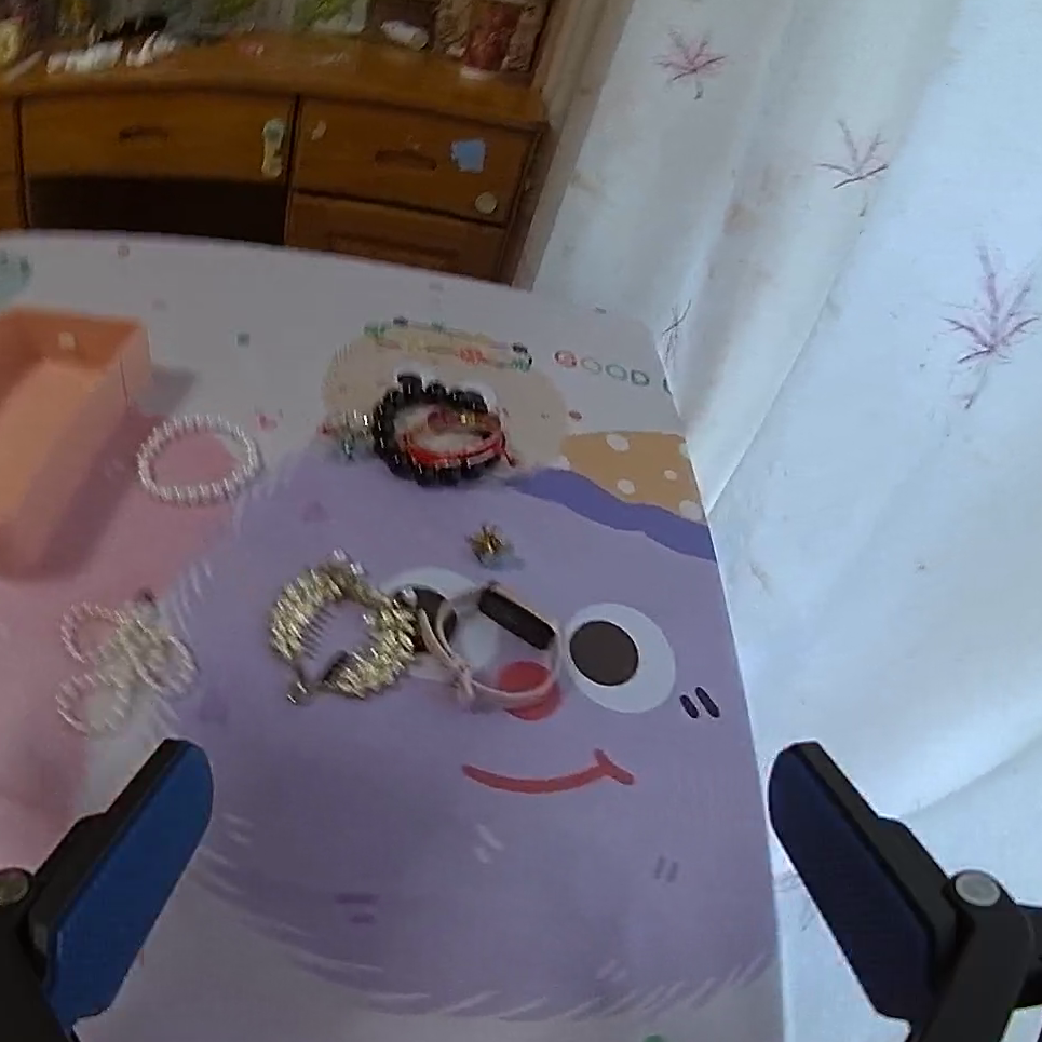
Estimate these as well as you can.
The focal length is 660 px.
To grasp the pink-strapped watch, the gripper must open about 5.8 cm.
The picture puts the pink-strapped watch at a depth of 33.8 cm.
